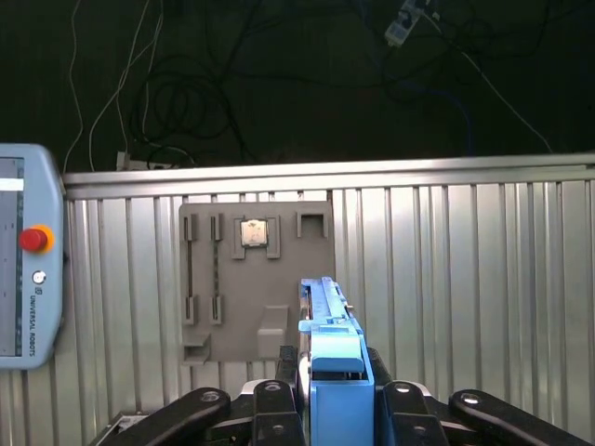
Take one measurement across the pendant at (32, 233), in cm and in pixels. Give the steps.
Real size ≈ 29.3 cm
Opposite edges: (32, 144), (32, 368)
Size in the image = 368 - 144 = 224 px
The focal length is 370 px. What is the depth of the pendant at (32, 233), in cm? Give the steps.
Distance from the camera = focal length × real size / size in the image = 370 × 29.3 / 224 = 48.4 cm
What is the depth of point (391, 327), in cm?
51.2
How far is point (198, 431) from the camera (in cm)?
9.7
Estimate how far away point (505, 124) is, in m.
1.35
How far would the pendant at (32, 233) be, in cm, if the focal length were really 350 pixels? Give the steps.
Distance from the camera = focal length × real size / size in the image = 350 × 29.3 / 224 = 45.8 cm
